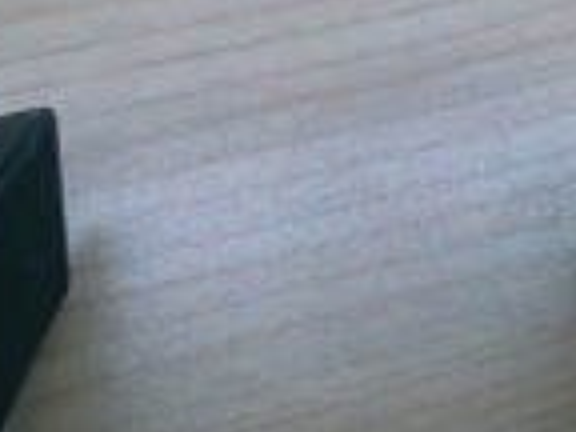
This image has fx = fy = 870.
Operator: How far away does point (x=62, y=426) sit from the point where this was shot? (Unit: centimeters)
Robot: 10.3
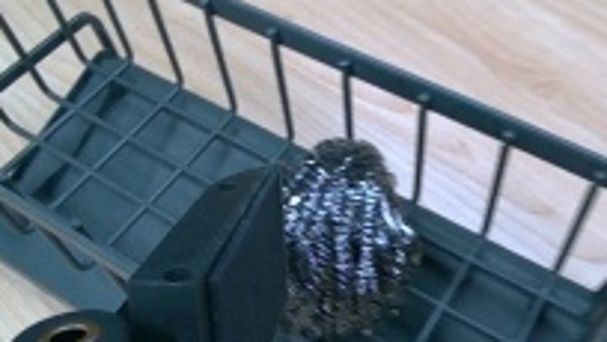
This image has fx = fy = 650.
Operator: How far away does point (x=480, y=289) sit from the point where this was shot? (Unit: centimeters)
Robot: 21.3
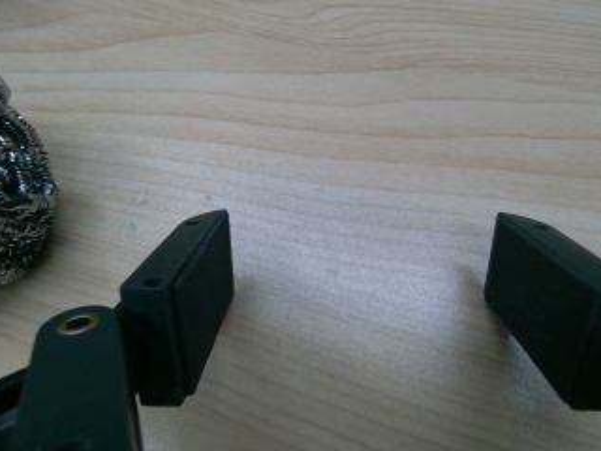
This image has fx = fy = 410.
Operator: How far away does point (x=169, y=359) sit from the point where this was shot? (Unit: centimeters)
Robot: 6.5
